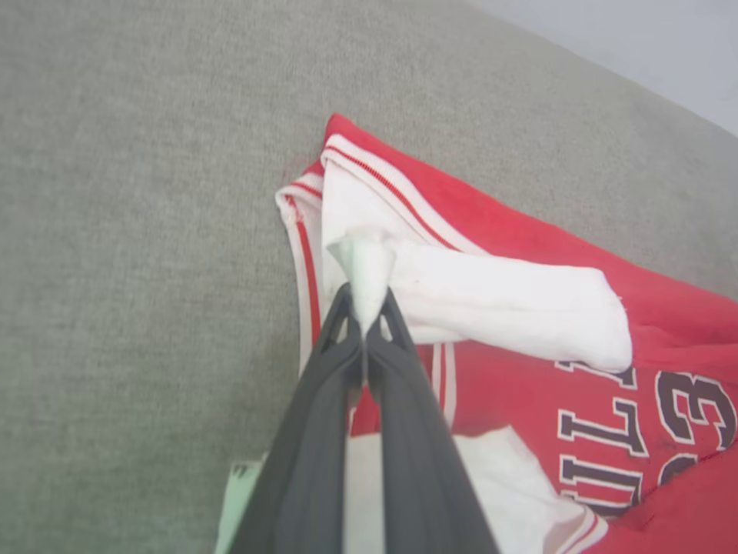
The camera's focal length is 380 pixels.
**Question:** How far away from the viewer does the garment at column 506, row 301 sit? Round it.
**Answer:** 15 centimeters, roughly.

**Question:** Camera distance of the point at column 438, row 298? Round it.
**Answer:** It's roughly 15 centimeters from the lens.

**Question:** ok so the point at column 588, row 42 and the point at column 104, row 171, which one is further away from the camera in this shot
**Answer:** The point at column 588, row 42 is farther.

**Question:** Depth estimate for the point at column 529, row 455, please. Round it.
**Answer:** It's 16 centimeters away.

**Question:** what depth is the point at column 536, row 236 at
Round it.
**Answer:** I'd say 21 centimeters.

**Question:** I'd like the distance from the camera to the point at column 9, row 174. Round it.
**Answer:** 13 centimeters from the camera.

**Question:** Tell me if the point at column 706, row 21 is beyond 20 centimeters from the camera.
**Answer:** yes

